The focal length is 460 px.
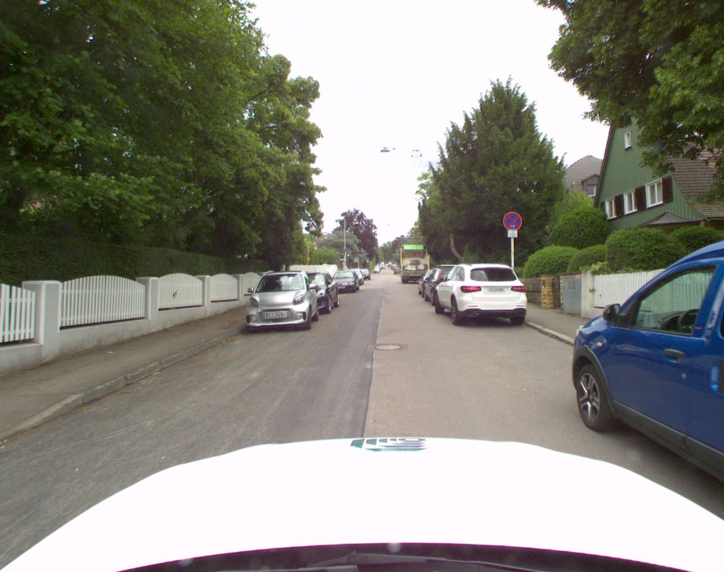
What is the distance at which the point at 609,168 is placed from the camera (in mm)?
22931

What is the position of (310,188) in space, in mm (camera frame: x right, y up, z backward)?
(-2146, 4083, -19390)

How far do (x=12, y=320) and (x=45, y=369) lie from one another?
90 cm

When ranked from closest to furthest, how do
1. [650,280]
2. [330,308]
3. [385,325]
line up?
[650,280] < [385,325] < [330,308]

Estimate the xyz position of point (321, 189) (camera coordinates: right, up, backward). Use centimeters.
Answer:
(-181, 445, -2132)

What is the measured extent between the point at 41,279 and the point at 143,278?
9.82ft

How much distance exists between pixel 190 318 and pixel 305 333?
4353 mm

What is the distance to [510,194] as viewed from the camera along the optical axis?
23695 mm

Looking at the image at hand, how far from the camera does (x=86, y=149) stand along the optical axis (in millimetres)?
7697

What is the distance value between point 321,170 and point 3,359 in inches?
590

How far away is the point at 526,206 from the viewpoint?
24380mm

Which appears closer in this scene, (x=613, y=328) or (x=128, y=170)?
(x=613, y=328)

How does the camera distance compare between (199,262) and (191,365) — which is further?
(199,262)

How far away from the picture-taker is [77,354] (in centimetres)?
883

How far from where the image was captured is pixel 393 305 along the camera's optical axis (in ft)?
59.9

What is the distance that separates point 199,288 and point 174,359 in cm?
659

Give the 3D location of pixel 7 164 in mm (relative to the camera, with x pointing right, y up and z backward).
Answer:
(-5847, 2005, -7816)

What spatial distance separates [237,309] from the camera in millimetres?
17799

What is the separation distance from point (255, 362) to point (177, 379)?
1.28m

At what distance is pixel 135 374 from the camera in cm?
720

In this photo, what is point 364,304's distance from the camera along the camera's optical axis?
19401mm

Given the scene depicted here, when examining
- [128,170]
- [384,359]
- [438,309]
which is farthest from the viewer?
[438,309]

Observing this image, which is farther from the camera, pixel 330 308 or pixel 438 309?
pixel 330 308
